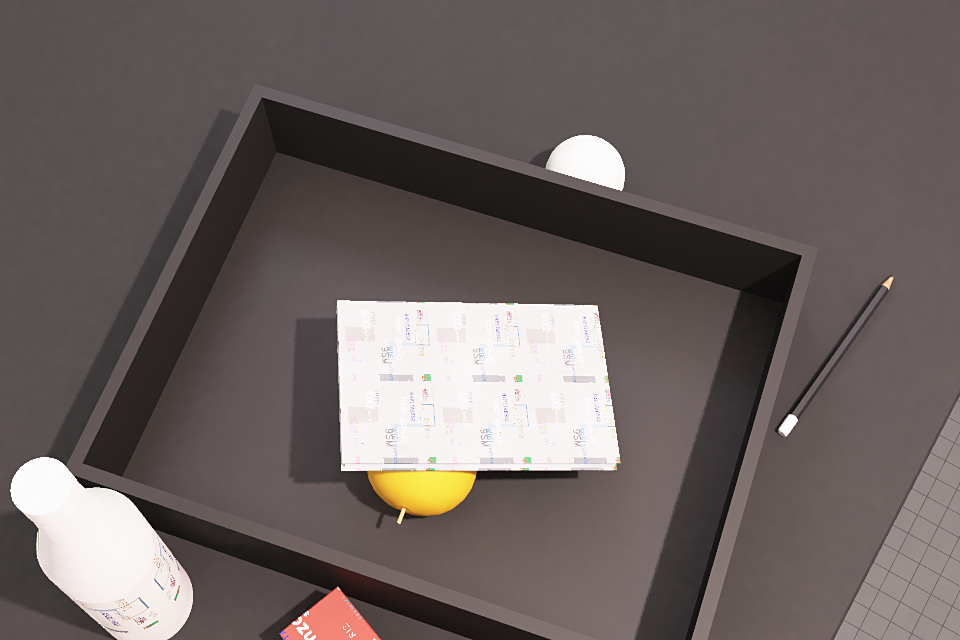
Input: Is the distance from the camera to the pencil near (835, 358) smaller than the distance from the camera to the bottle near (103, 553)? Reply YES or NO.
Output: NO
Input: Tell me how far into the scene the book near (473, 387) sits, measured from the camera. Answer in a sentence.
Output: In this image, the depth of the book near (473, 387) is roughly 89.8 centimeters.
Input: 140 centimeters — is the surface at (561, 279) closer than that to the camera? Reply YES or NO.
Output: YES
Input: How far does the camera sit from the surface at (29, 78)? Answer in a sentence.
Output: The surface at (29, 78) is at a depth of 109.2 centimeters.
